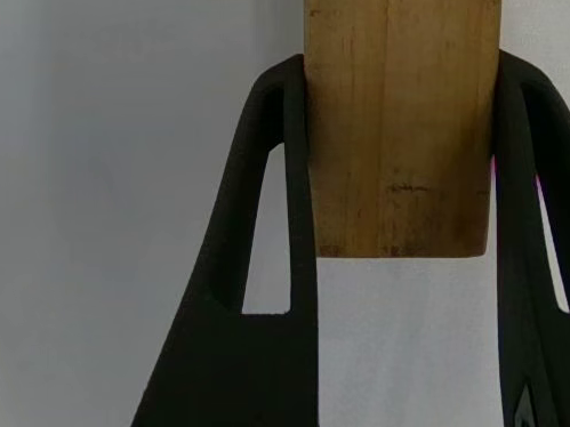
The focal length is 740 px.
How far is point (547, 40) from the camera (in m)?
0.195
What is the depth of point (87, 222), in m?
0.189
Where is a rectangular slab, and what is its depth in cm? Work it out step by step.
Pixel: (401, 63)
Edges: (304, 65), (498, 65)
Size in pixels = 498 - 304 = 194 px
Real size ≈ 3.0 cm
Distance = focal length × real size / size in pixels = 740 × 3.0 / 194 = 11.4 cm
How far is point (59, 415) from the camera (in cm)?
19.6
